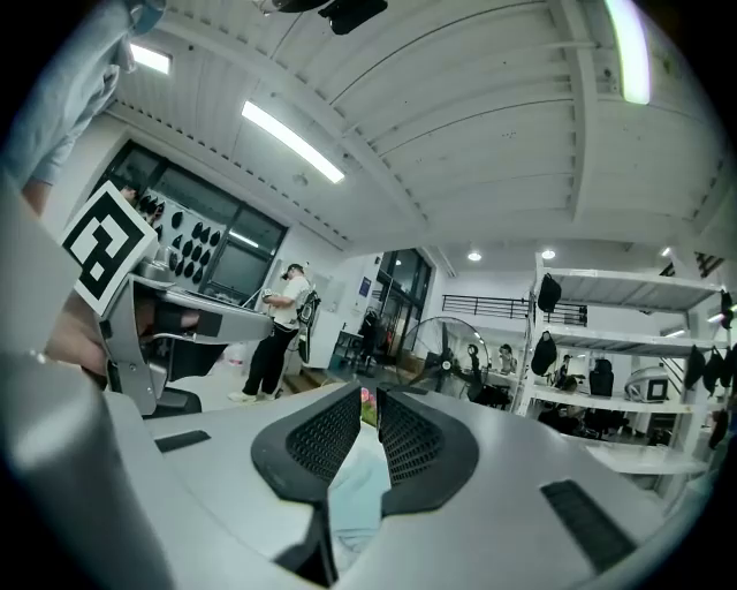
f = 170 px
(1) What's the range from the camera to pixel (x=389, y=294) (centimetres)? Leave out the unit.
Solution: 546.1
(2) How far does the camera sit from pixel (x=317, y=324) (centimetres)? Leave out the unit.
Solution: 295.3
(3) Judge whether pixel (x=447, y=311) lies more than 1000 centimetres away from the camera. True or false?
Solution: False
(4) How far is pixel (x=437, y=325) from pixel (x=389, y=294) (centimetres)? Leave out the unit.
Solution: 405.3
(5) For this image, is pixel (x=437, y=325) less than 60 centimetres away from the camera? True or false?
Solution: False
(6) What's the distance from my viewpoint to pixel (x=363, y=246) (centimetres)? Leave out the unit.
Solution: 343.0
